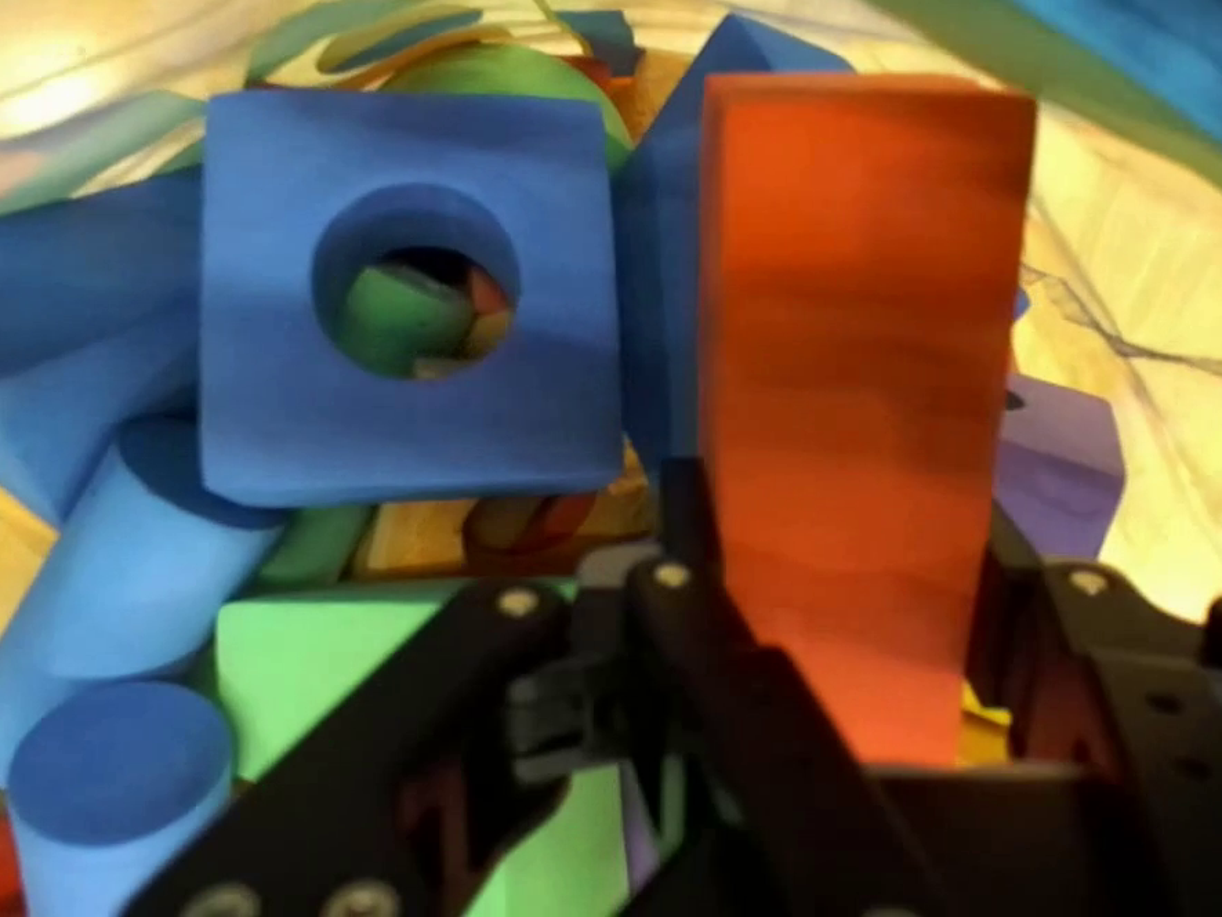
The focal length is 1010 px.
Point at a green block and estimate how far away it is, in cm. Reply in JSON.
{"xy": [309, 642], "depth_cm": 22.2}
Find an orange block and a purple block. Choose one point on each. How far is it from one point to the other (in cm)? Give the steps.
Orange block: pixel (867, 169), depth ~ 12.4 cm
Purple block: pixel (1058, 525), depth ~ 21.8 cm
Difference across the image ~ 8.2 cm
Depth difference = 21.8 - 12.4 = 9.4 cm
Straight-line distance = sqrt(difference across the image**2 + depth difference**2) = sqrt(8.2**2 + 9.4**2) = 12.5 cm
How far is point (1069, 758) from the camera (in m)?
0.11
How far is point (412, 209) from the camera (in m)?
0.21
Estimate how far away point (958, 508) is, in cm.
13.7
